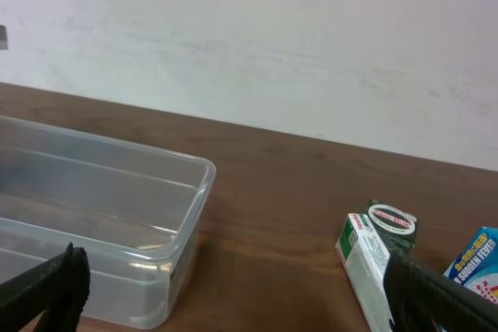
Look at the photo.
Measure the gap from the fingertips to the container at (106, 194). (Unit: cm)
28.0

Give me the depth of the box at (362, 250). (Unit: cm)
28.7

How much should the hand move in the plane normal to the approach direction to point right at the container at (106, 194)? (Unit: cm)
left 14.7; down 9.8

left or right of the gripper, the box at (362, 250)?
right

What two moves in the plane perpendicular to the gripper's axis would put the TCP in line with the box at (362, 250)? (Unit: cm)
right 12.1; down 12.3

